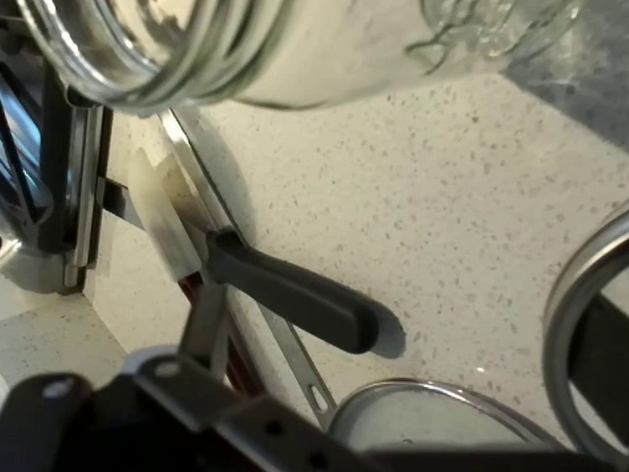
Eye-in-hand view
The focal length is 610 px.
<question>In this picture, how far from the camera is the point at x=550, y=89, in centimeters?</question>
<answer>Approximately 23.7 centimeters.</answer>
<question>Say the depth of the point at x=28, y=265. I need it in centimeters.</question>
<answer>It's 54.0 centimeters away.</answer>
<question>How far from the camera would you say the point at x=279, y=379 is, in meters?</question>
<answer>0.405 meters.</answer>
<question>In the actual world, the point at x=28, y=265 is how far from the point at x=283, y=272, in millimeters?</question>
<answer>Around 309 millimeters.</answer>
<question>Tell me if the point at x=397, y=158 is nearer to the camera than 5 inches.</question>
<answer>no</answer>
